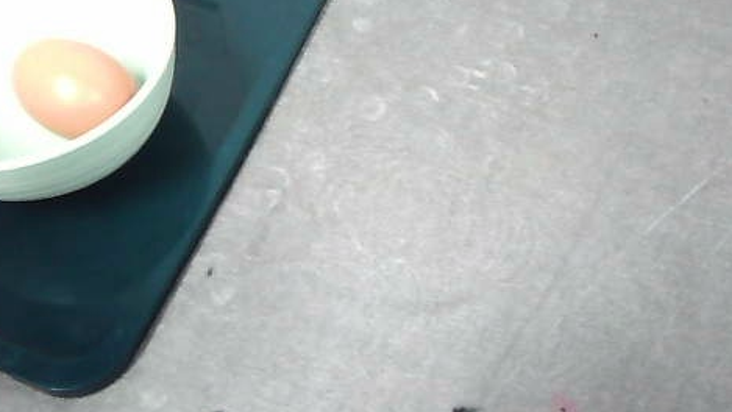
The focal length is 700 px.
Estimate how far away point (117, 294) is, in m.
0.30
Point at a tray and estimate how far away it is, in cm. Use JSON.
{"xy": [47, 291], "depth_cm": 30.0}
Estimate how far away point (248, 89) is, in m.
0.35
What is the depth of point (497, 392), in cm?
28.6
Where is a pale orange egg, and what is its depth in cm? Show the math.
Position in the image: (71, 86)
Opposite edges: (33, 117), (100, 50)
Apparent span = √((100 − 33)² + (117 − 50)²) = 95 px
Physical span ≈ 4.4 cm
Depth = focal length × physical span ÷ apparent span = 700 × 4.4 ÷ 95 = 32.4 cm
